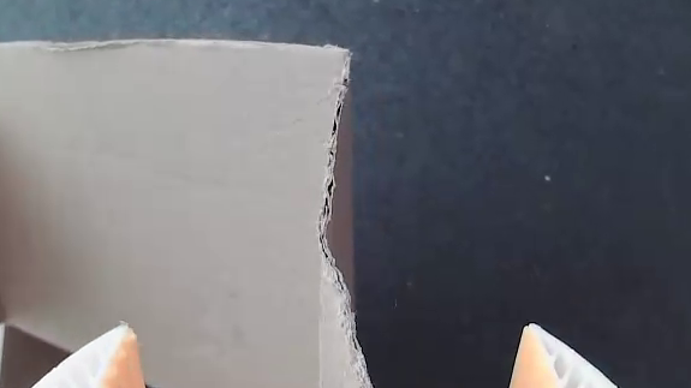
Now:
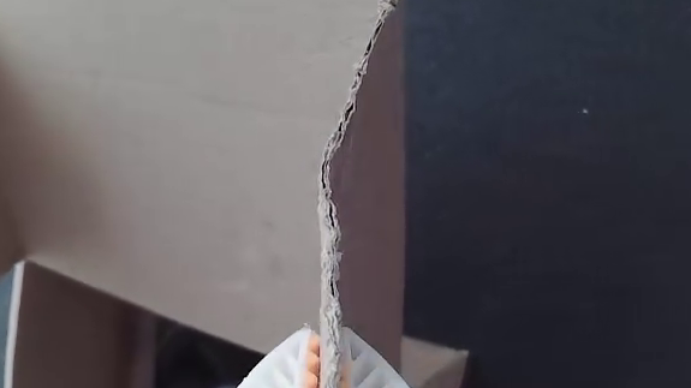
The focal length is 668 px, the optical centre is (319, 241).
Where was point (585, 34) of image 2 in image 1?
[552, 101]
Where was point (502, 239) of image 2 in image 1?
[466, 308]
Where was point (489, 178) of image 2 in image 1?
[454, 248]
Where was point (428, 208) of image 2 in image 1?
[393, 278]
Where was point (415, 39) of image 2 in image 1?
[383, 109]
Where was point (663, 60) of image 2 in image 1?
[631, 125]
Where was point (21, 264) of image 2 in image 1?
[1, 327]
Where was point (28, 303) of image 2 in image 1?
[9, 363]
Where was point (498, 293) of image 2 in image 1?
[461, 360]
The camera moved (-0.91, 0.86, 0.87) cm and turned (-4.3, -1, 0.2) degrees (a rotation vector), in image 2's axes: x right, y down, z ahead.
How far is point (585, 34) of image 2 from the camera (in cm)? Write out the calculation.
In image 1: (552, 101)
Lens distortion: too large to triangulate
Estimated depth ≈ 25.4 cm
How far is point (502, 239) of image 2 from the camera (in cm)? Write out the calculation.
In image 1: (466, 308)
Lens distortion: too large to triangulate
Estimated depth ≈ 26.7 cm
